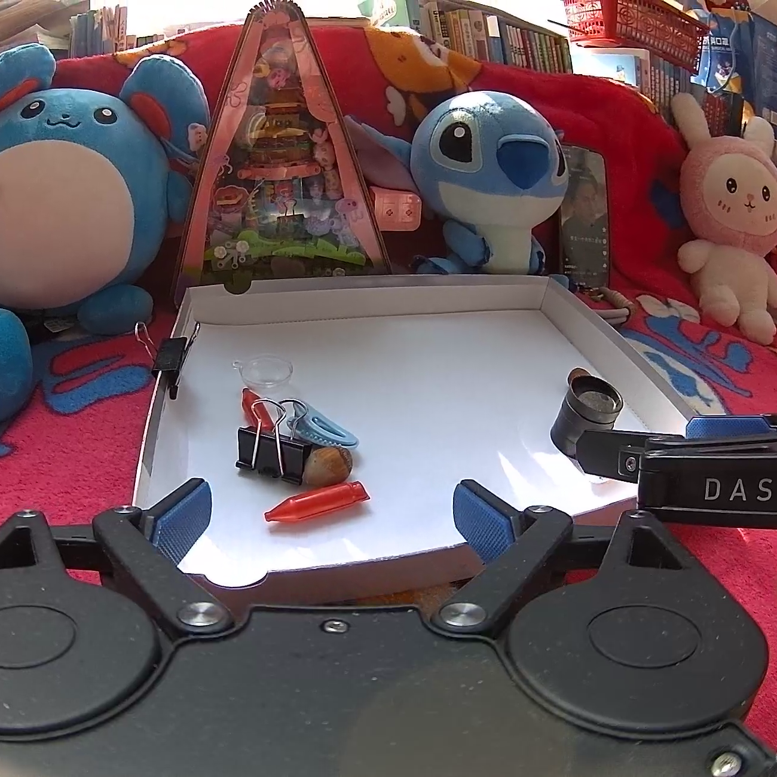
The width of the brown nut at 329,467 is 0.8 inches.
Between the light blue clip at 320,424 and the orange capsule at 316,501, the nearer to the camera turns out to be the orange capsule.
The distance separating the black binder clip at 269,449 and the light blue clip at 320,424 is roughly 1.3 inches.
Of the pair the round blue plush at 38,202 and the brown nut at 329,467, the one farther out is the round blue plush.
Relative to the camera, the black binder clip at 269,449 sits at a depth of 7.9 inches.
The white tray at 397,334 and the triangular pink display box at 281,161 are 6.1 inches apart.
